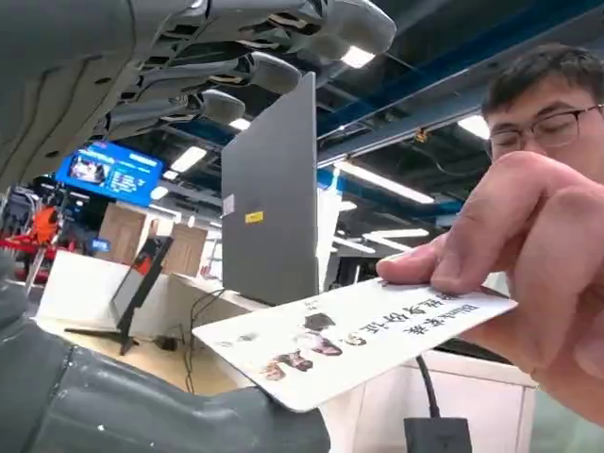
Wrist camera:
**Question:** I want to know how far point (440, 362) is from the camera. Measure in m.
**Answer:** 0.363 m

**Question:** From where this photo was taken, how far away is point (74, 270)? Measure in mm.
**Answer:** 1369 mm

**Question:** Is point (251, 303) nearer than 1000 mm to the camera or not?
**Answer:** Yes

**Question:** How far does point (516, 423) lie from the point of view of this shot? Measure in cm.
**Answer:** 40.0 cm

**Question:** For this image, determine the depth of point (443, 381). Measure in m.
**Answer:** 0.363 m

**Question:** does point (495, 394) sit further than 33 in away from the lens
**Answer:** No

